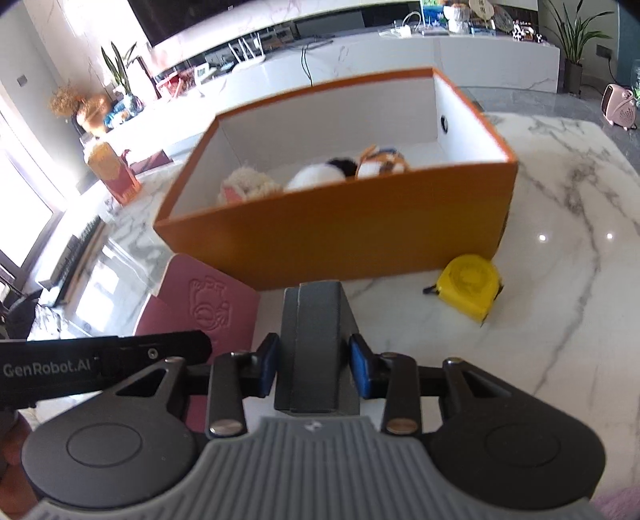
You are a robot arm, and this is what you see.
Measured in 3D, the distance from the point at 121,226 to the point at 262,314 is 16 inches.
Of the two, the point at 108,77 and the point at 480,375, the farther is the point at 108,77.
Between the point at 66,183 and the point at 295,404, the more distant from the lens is the point at 66,183.
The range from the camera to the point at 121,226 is 20 inches.
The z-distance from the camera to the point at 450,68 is 48 inches.
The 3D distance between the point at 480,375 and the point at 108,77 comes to 104 inches.
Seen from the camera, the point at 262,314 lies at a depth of 11 inches.
